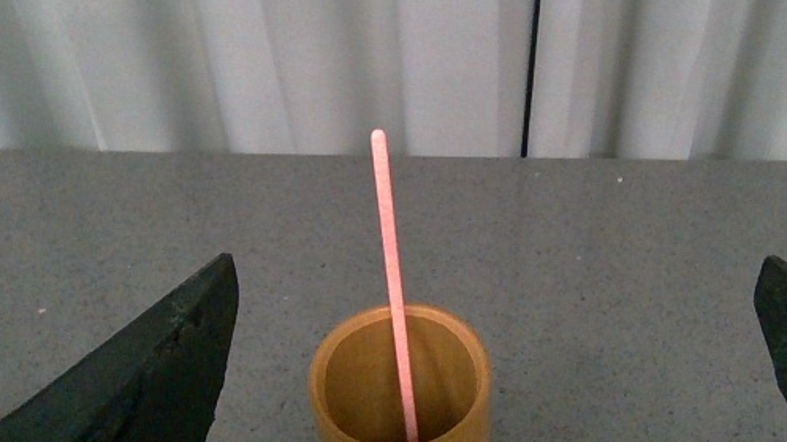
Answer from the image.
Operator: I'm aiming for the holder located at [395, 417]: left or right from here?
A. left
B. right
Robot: A.
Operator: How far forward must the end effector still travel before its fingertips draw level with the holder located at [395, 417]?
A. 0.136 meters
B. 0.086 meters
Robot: A.
